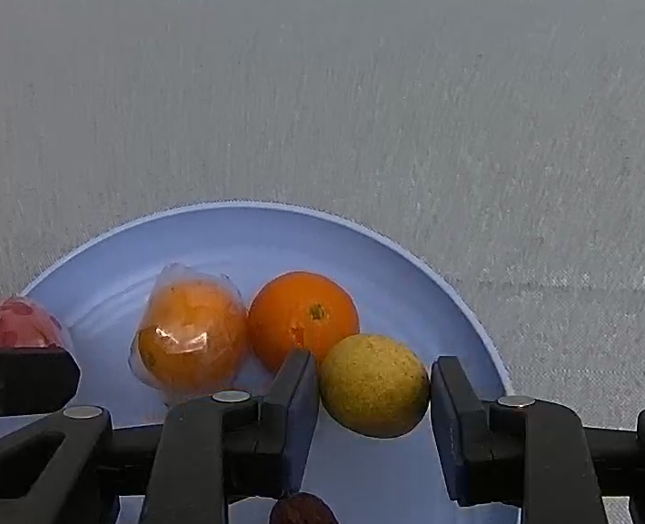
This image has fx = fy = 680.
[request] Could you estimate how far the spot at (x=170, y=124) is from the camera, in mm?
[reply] 323
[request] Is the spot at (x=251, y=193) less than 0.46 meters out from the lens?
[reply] yes
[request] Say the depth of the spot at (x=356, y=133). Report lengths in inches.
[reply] 11.9
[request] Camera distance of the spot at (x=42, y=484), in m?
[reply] 0.074
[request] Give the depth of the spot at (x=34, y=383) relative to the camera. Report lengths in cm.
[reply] 16.9
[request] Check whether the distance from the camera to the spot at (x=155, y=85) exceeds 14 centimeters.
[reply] yes
